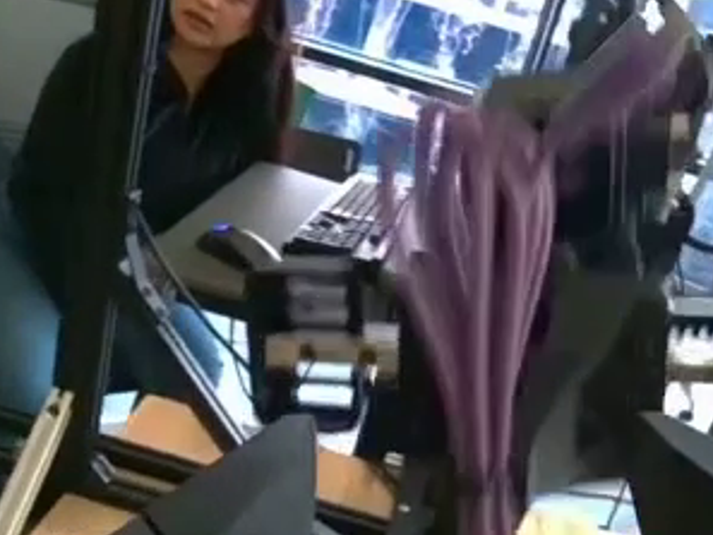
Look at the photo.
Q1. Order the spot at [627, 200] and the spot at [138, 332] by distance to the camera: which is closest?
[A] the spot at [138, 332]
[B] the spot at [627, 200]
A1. [B] the spot at [627, 200]

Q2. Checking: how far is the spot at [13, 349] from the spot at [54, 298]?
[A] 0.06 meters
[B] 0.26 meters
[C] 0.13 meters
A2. [C] 0.13 meters

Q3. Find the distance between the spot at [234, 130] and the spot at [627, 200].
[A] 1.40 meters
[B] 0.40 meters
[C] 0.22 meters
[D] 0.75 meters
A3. [A] 1.40 meters

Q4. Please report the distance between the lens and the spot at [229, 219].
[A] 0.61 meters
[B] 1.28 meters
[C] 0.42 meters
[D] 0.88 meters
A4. [B] 1.28 meters

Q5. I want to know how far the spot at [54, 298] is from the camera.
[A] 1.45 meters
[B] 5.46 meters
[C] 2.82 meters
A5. [A] 1.45 meters

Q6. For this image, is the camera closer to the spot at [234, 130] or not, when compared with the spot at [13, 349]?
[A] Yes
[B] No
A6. [B] No

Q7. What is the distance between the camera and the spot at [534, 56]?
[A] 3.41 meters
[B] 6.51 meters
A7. [A] 3.41 meters

